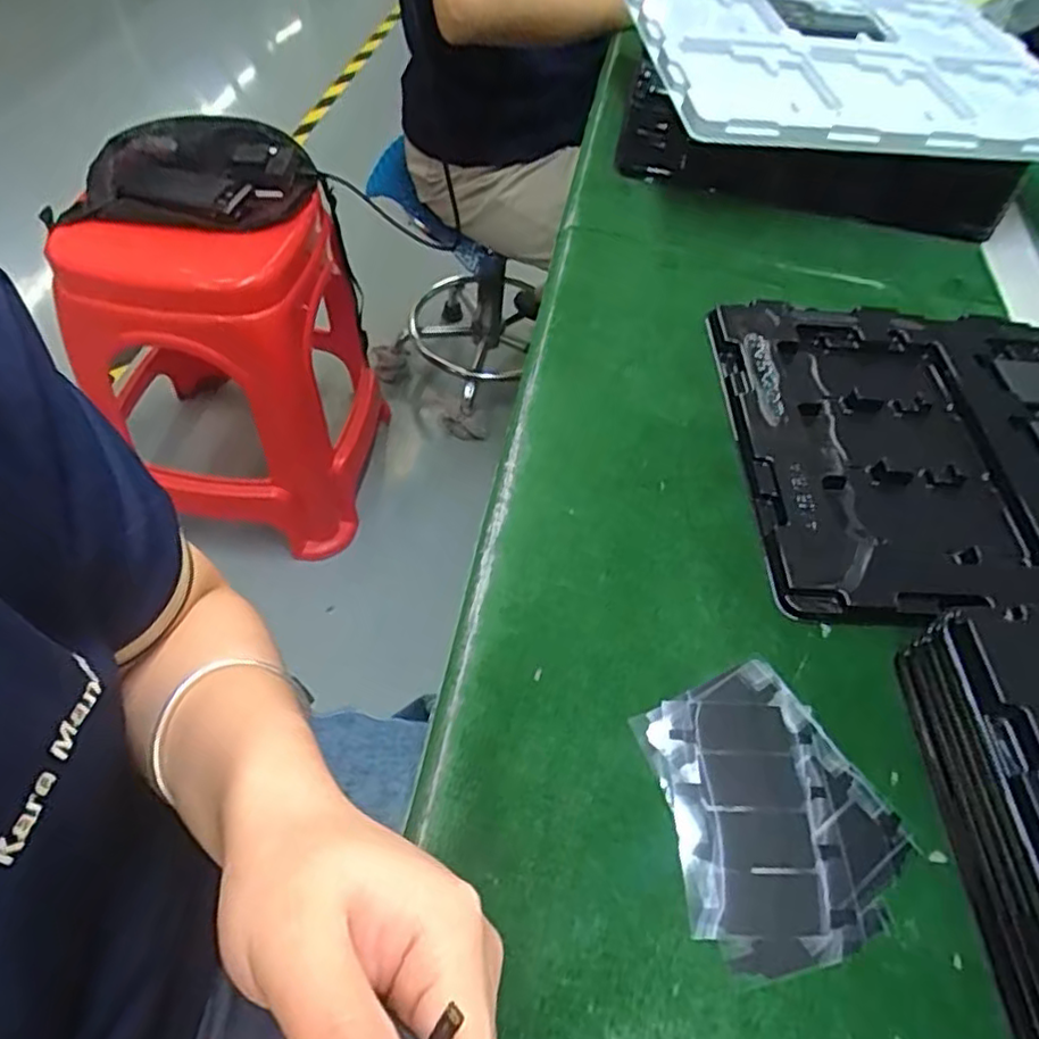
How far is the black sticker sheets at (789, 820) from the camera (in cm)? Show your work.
Edge pixels: (703, 683), (838, 963)
Actual size ~ 11.7 cm
Size in pixels = sqrt((838 - 703)**2 + (963 - 683)**2) = 311 px
Focal length ~ 720 px
Depth = focal length * actual size / size in pixels = 720 * 11.7 / 311 = 27.1 cm
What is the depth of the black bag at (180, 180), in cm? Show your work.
Edge pixels: (40, 218), (319, 174)
Actual size ~ 38.0 cm
Size in pixels = sqrt((319 - 40)**2 + (218 - 174)**2) = 282 px
Depth = focal length * actual size / size in pixels = 720 * 38.0 / 282 = 97.0 cm
